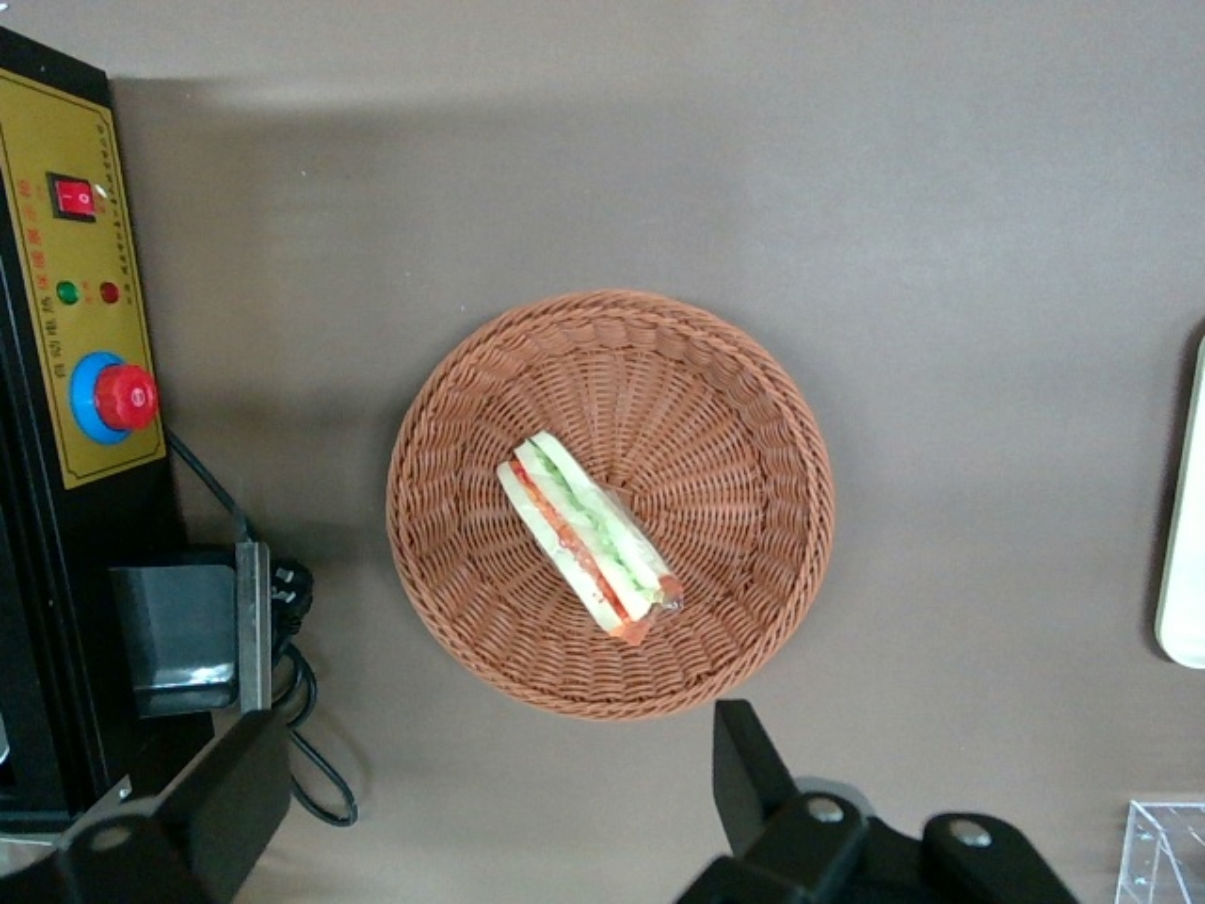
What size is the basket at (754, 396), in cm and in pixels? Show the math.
Real size ≈ 29.3 cm
Edge pixels: (386, 504), (835, 504)
Size in pixels = 835 - 386 = 449 px
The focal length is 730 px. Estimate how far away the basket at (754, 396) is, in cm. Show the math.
Depth = focal length * real size / size in pixels = 730 * 29.3 / 449 = 47.6 cm
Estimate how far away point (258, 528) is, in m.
0.55
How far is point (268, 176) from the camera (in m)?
0.49
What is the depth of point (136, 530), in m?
0.50
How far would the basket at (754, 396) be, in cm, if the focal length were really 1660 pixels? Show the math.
Depth = focal length * real size / size in pixels = 1660 * 29.3 / 449 = 108.3 cm
